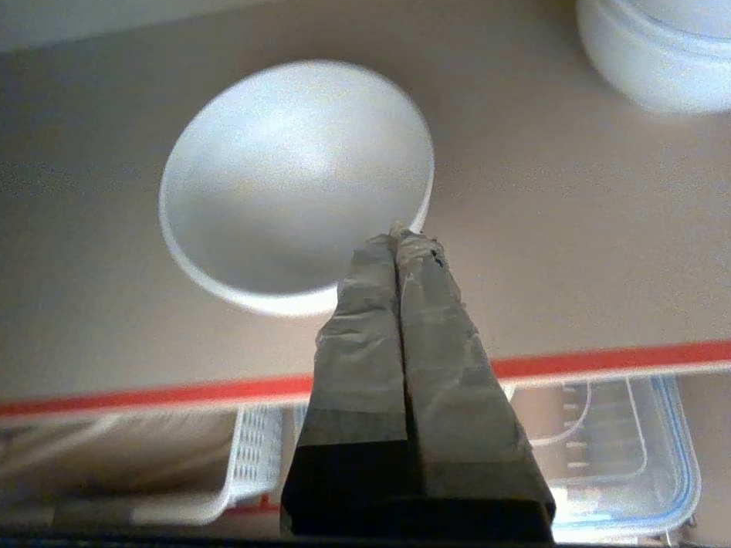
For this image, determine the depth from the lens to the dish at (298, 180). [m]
0.262 m
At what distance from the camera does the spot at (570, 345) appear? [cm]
22.7 cm
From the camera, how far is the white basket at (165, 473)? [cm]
45.5 cm
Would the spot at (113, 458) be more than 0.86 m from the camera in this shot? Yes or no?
No
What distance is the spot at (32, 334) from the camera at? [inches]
10.5 in
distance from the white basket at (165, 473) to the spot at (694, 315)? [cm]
43.9 cm
